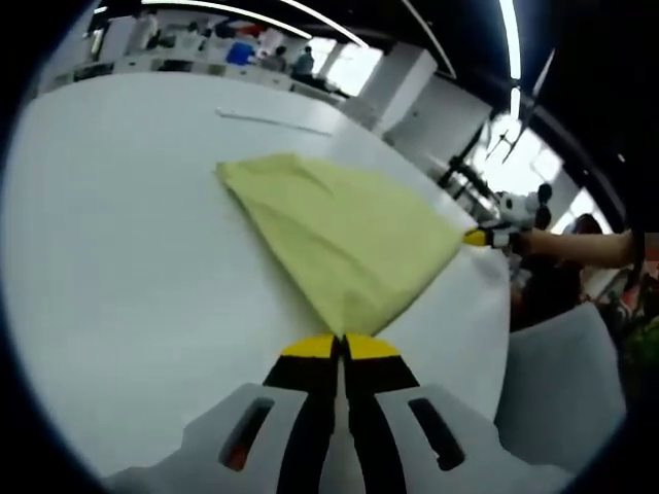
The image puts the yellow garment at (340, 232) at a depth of 7.7 inches.
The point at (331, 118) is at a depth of 27.7 inches.
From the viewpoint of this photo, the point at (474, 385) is 5.7 inches away.
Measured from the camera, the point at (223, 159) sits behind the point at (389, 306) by 1.8 inches.
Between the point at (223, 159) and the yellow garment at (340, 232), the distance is 6.1 inches.
